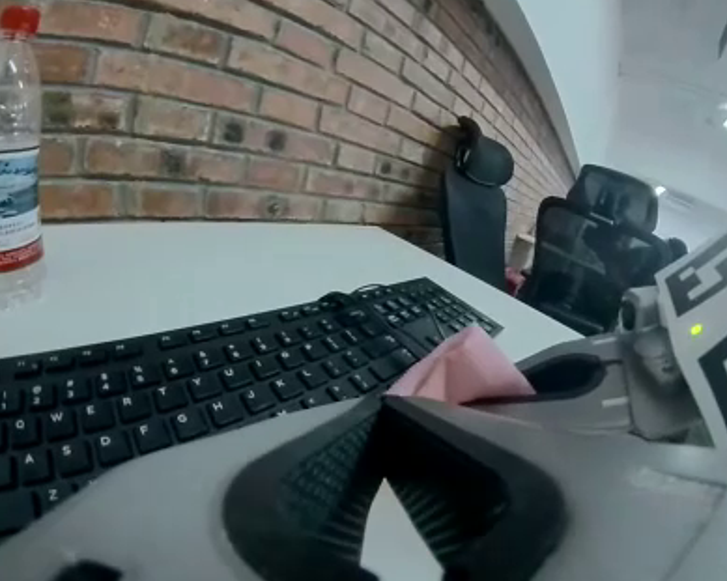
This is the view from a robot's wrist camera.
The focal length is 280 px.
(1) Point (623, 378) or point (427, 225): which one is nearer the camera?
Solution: point (623, 378)
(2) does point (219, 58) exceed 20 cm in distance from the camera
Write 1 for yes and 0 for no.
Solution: 1
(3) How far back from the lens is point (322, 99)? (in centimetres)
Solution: 45
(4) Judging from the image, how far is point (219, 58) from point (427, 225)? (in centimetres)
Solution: 73
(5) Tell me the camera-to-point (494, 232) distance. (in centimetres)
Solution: 82
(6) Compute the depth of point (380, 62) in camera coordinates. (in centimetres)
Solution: 47
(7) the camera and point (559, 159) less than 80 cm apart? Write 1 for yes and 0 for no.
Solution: 0
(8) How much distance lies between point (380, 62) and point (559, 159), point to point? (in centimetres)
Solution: 197
